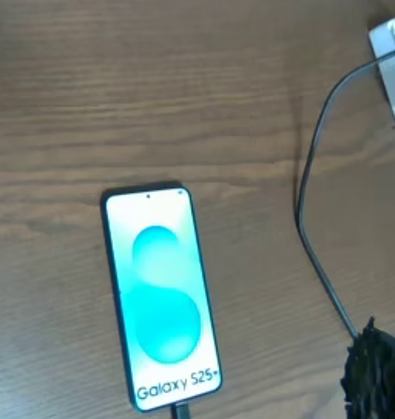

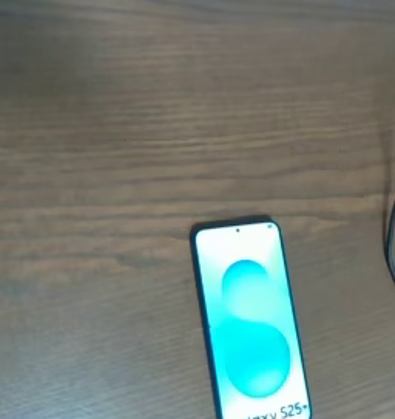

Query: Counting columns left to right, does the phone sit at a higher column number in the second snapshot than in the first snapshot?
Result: yes
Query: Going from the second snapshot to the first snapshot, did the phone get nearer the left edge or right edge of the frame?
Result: left edge
